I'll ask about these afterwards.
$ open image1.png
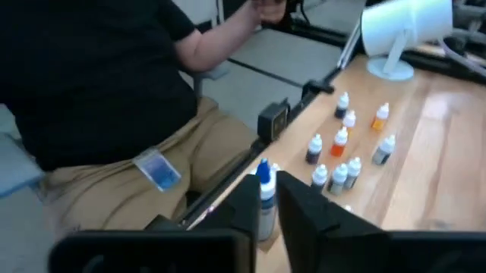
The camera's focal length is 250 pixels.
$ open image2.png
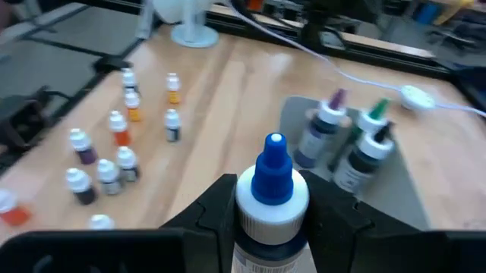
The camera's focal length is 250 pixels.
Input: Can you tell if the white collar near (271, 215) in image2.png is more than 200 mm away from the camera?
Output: No
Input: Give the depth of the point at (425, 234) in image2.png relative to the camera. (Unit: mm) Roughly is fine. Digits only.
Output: 38
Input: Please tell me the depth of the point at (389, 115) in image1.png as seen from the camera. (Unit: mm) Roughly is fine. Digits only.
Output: 460
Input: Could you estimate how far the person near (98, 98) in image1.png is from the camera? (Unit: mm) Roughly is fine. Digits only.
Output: 547
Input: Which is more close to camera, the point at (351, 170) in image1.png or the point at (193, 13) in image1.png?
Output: point at (351, 170) in image1.png
